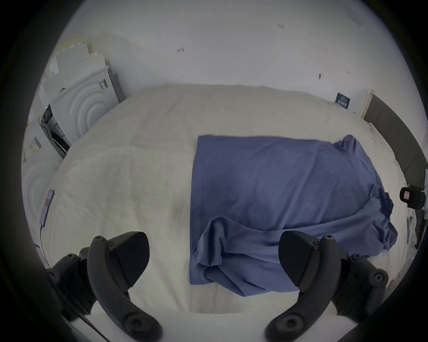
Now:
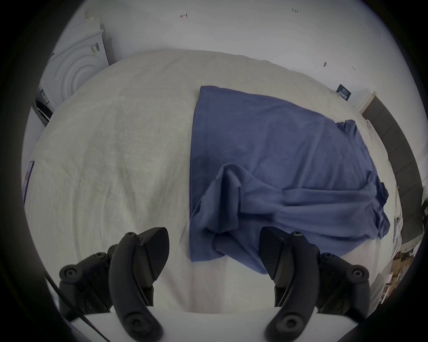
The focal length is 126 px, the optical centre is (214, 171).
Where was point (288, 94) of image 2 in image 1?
[282, 126]
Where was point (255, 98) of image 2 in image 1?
[248, 142]
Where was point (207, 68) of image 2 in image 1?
[205, 111]
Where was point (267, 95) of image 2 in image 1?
[260, 134]
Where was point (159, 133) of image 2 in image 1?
[166, 187]
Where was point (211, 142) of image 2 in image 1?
[206, 194]
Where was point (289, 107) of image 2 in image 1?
[281, 143]
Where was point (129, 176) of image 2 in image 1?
[145, 222]
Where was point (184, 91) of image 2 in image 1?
[184, 142]
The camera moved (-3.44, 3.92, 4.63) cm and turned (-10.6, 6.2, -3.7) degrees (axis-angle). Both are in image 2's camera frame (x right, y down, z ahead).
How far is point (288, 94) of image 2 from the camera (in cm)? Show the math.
Same point in image 1: (282, 126)
Lens distortion: too large to triangulate
Depth by eye ~ 29.4 cm
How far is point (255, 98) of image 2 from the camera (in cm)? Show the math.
Same point in image 1: (248, 142)
Lens distortion: too large to triangulate
Depth by eye ~ 24.3 cm
